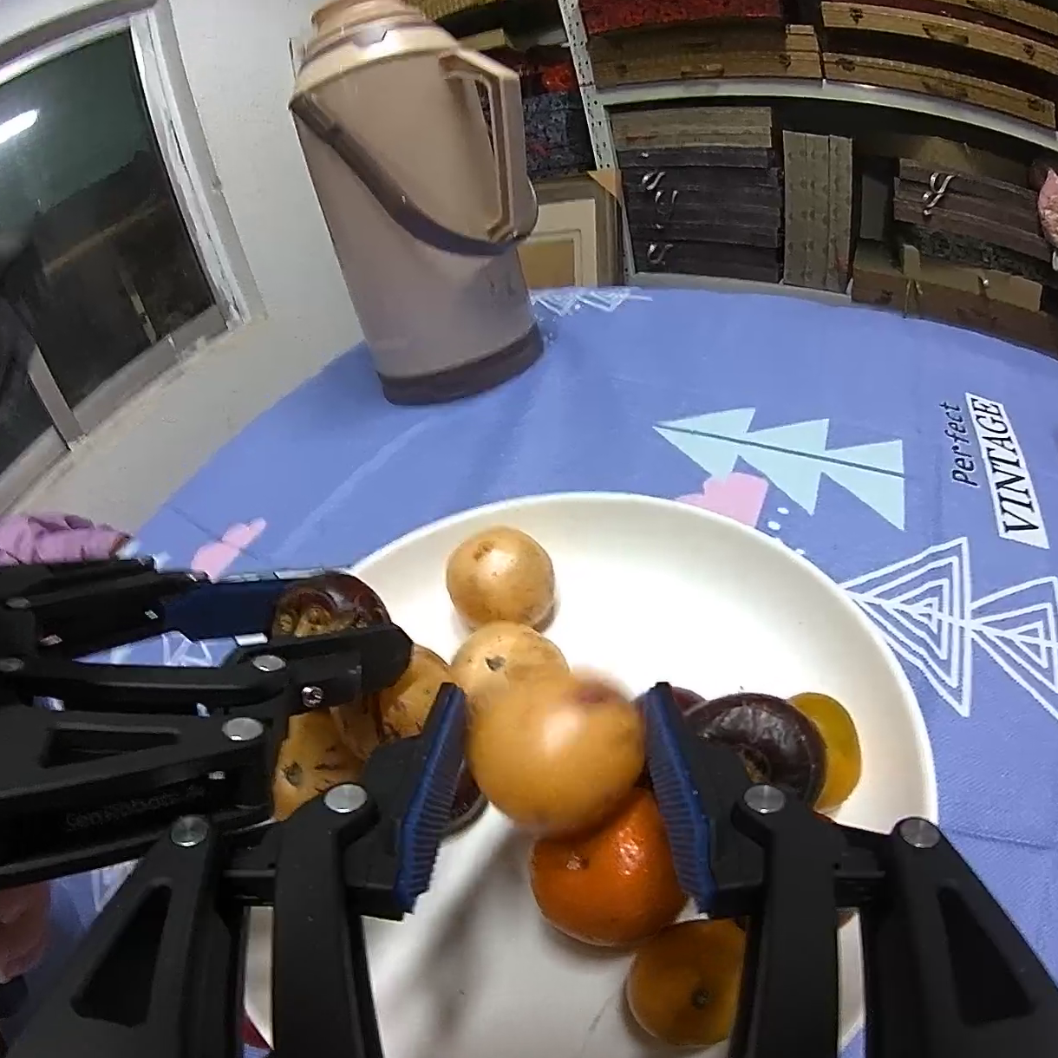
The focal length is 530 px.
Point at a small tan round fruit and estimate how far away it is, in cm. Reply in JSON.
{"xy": [500, 577], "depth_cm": 20.4}
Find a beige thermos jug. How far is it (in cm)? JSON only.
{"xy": [428, 205], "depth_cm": 31.1}
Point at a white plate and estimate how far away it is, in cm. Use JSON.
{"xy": [500, 1019], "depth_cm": 12.0}
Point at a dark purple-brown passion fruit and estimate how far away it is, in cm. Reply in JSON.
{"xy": [780, 745], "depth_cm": 11.6}
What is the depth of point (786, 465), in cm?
28.5
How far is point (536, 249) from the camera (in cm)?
119.7
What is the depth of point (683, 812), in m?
0.080
